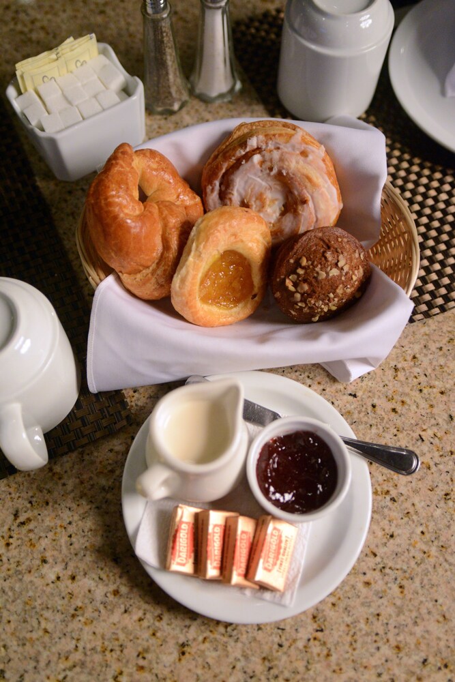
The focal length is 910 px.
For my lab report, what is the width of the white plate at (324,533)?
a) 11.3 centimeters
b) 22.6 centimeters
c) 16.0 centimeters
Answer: c
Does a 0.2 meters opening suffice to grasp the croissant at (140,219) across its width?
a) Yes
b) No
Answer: a
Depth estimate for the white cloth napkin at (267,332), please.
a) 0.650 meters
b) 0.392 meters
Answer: a
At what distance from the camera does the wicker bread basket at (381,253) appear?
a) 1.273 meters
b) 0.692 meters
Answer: b
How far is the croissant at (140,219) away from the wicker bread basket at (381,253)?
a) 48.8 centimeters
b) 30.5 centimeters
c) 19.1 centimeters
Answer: c
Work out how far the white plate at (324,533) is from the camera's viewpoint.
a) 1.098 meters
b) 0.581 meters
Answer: b
